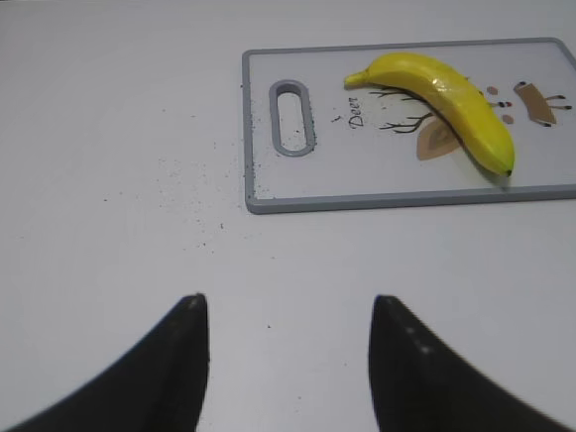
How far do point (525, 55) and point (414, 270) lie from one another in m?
0.306

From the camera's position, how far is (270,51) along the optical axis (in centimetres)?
54.1

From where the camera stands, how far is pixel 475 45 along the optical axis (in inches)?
21.31

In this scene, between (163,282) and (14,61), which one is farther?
(14,61)

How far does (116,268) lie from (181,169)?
4.32 inches

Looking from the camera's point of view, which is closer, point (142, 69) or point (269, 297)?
point (269, 297)

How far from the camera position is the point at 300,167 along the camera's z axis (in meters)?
0.437

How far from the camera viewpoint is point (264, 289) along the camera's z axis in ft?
1.212

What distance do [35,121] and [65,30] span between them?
165 millimetres

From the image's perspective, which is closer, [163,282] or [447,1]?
[163,282]

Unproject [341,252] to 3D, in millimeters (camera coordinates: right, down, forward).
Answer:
(43, 29, 389)

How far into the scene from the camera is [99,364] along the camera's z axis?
0.338m

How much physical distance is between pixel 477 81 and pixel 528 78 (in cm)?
5.2

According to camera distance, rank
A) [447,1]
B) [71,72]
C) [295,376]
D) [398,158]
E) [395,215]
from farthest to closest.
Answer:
[447,1] → [71,72] → [398,158] → [395,215] → [295,376]

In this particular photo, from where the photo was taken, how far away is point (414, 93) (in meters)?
0.492

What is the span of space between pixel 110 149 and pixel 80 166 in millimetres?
32

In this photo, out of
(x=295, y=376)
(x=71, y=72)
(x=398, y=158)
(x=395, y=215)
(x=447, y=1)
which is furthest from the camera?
(x=447, y=1)

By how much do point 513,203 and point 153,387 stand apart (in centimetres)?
40.0

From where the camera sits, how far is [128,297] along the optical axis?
14.50 inches

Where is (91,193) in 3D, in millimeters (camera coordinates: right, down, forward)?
(-174, -20, 430)

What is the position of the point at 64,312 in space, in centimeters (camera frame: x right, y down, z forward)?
(-16.5, 7.1, 36.2)

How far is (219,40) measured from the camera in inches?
22.34

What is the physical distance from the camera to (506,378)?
0.327 meters
